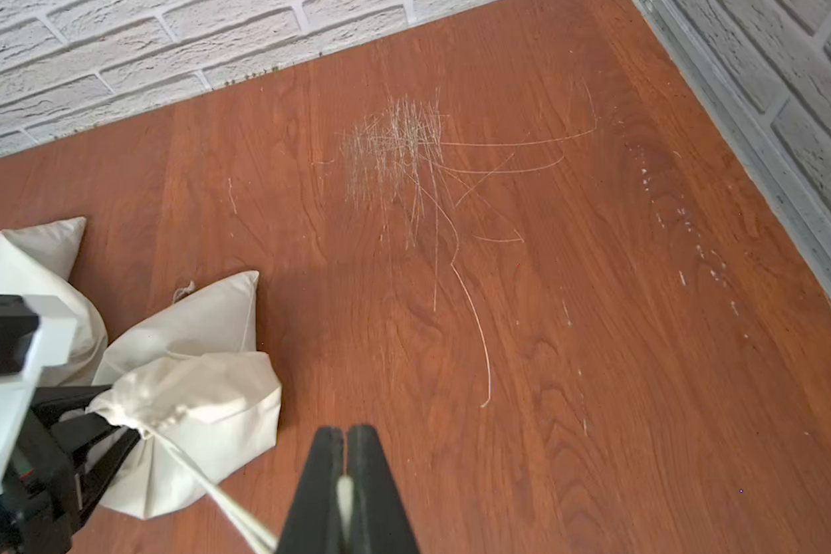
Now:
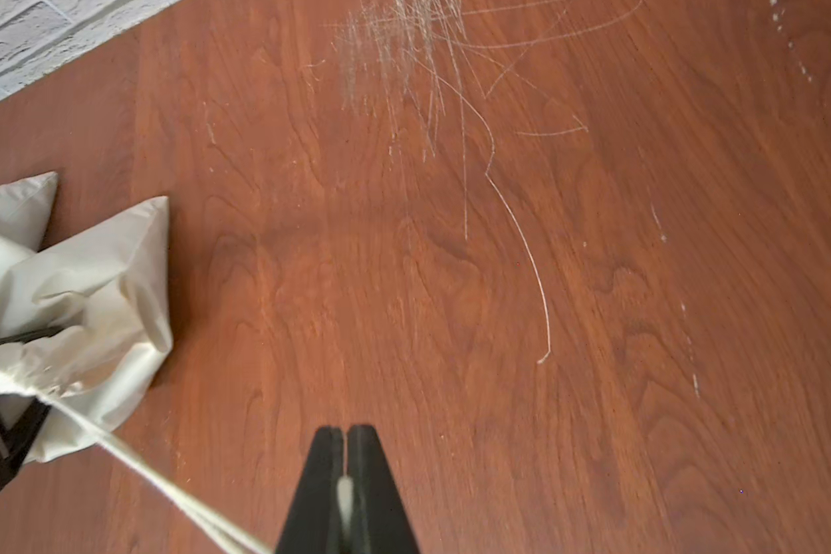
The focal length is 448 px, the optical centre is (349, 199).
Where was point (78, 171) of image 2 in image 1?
[107, 221]
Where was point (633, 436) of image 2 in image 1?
[543, 462]
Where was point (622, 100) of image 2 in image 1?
[548, 223]
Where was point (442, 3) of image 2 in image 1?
[426, 133]
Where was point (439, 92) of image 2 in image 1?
[421, 198]
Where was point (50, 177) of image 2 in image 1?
[80, 222]
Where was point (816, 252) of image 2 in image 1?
[661, 341]
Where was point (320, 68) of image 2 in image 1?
[329, 166]
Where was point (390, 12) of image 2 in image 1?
[387, 132]
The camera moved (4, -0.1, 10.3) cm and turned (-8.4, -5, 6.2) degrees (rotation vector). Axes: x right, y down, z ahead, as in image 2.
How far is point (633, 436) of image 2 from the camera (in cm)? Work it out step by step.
In image 1: (543, 462)
Lens distortion: small, but non-square pixels can throw off triangulation
Depth by eye ~ 22.8 cm
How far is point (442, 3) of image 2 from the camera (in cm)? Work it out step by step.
In image 1: (426, 133)
Lens distortion: small, but non-square pixels can throw off triangulation
Depth by eye ~ 37.0 cm
